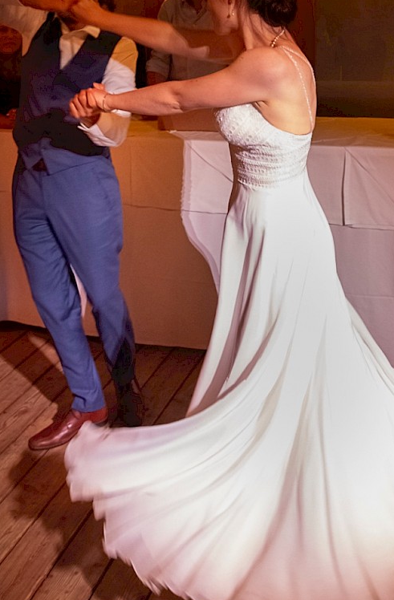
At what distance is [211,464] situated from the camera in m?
2.16

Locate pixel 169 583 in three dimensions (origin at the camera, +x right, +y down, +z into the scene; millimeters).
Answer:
(-60, 642, 1988)

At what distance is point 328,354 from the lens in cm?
213

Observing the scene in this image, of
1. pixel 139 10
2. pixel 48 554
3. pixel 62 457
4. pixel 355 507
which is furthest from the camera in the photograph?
pixel 139 10

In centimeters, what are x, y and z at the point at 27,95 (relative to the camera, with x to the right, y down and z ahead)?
(-59, -71, 276)

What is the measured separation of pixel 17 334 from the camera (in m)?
4.12

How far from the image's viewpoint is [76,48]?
2640 mm

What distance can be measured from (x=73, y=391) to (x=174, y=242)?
95 cm

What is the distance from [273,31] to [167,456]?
1162 mm

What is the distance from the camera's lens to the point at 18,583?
227 cm

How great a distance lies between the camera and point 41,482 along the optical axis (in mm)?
2748

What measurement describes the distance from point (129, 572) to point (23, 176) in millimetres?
1318

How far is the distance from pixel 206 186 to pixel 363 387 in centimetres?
154

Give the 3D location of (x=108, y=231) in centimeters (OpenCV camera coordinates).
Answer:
(-31, -25, 290)

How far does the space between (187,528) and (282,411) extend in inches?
14.2

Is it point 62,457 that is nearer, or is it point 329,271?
point 329,271

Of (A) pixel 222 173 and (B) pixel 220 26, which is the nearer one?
(B) pixel 220 26

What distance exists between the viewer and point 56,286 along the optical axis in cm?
290

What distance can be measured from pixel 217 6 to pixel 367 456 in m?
1.24

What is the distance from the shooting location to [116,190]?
2.93m

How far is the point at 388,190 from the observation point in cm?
321

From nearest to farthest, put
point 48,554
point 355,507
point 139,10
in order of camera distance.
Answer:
point 355,507 < point 48,554 < point 139,10

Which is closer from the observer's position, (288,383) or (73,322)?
(288,383)
